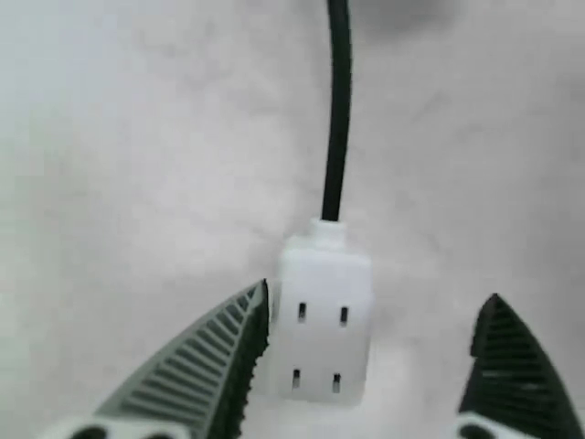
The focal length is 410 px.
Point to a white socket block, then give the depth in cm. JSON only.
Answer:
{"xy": [321, 333], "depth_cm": 11.9}

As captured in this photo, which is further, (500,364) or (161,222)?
(161,222)

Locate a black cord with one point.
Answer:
(338, 110)

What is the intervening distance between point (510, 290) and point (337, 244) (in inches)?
2.29

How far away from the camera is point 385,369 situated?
142 millimetres

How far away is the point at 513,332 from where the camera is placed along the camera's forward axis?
10.0cm

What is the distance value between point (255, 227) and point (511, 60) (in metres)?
0.092

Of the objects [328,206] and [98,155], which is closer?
[328,206]

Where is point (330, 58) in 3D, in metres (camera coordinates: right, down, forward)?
(0.011, -0.050, 0.127)

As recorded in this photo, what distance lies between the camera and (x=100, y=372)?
161 mm

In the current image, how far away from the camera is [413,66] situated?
0.124 m

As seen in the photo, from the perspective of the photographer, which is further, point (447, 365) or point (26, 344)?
point (26, 344)

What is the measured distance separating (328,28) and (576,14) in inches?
2.73

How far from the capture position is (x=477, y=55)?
12.0cm

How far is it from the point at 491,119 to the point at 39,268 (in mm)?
166

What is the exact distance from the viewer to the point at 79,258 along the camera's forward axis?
6.06 inches

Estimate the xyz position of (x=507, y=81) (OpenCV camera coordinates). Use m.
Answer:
(0.062, -0.040, 0.120)

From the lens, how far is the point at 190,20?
132 millimetres

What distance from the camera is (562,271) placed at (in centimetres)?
12.7
